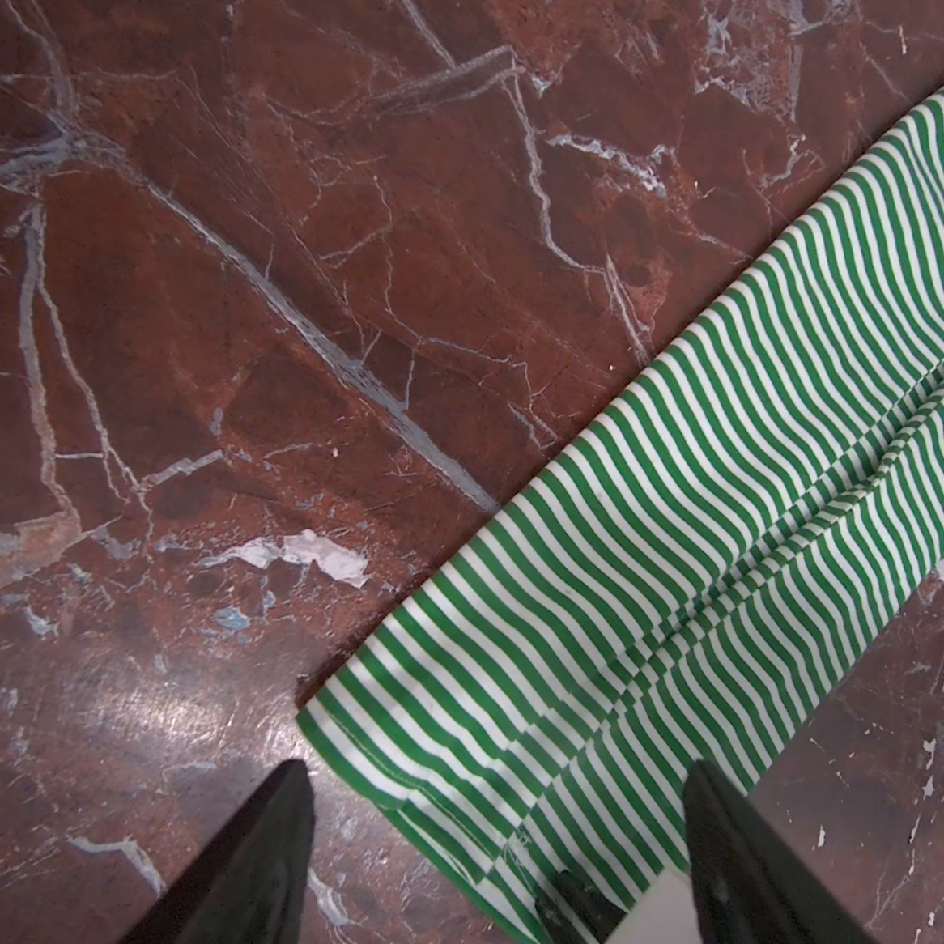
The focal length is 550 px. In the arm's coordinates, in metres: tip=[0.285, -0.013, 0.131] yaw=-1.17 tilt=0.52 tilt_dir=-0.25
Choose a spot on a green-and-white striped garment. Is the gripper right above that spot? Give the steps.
Green-and-white striped garment: pixel (645, 622)
Going straight down, the gripper lands at: (395, 609)
Offset right in the image ~ 0.103 m
Offset up in the image ~ -0.012 m
Image right, in the arm's axes = (cos(yaw), sin(yaw)) = (cos(-1.17), sin(-1.17)) = (0.390, -0.921)
Image up, in the arm's axes = (-sin(yaw), cos(yaw)) = (0.921, 0.390)
Move = offset right * image right + offset up * image up = 0.103 * (0.390, -0.921) + (-0.012) * (0.921, 0.390) = (0.029, -0.100) m
Goal = tip + move = (0.285, -0.013) + (0.029, -0.100) = (0.314, -0.113) m
Distance to move = sqrt(0.029**2 + (-0.100)**2) = 0.104 m
Lined up (within 0.02 m)? 0.104 >= 0.02, so no
